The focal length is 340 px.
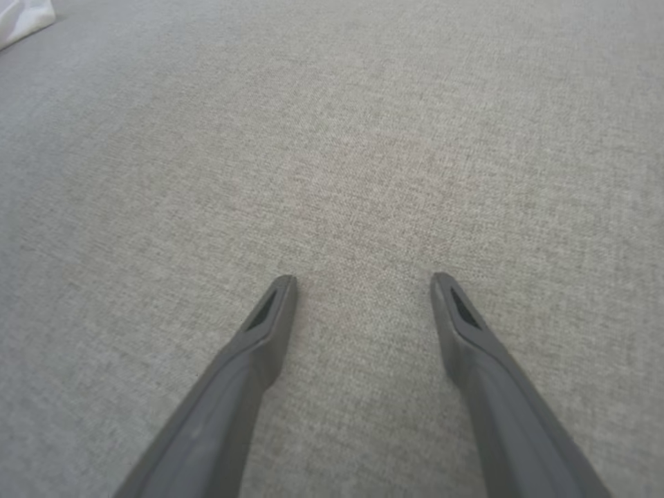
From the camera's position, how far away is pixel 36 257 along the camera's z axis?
133 mm

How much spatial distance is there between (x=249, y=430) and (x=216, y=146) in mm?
113

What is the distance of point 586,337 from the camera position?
0.08m

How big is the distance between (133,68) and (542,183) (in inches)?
8.76

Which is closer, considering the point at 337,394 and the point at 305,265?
the point at 337,394

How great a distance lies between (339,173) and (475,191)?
0.159 ft

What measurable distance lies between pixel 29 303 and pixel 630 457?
18.3cm

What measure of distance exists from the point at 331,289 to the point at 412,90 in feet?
0.31

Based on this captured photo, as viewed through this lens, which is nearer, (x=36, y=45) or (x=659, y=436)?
(x=659, y=436)

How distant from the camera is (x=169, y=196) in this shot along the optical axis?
0.14 metres

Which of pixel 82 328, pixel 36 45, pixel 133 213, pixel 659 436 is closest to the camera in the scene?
pixel 659 436

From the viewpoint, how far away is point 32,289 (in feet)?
0.41

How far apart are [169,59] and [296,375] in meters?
0.20

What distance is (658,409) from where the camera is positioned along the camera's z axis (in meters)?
0.07

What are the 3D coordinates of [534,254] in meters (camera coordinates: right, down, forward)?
(0.058, 0.001, 0.090)

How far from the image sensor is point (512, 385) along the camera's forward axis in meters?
0.06

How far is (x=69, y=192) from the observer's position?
148 millimetres

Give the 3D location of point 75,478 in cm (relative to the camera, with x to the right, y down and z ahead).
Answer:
(-6.9, 6.2, 9.1)

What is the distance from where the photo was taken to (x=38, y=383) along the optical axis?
108 millimetres

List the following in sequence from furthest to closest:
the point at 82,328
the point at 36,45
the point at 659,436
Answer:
the point at 36,45 > the point at 82,328 > the point at 659,436

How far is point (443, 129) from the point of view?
0.12 metres

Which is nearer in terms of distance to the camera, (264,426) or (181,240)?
(264,426)

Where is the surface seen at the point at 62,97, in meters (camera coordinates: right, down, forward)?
(-0.148, -0.083, 0.205)
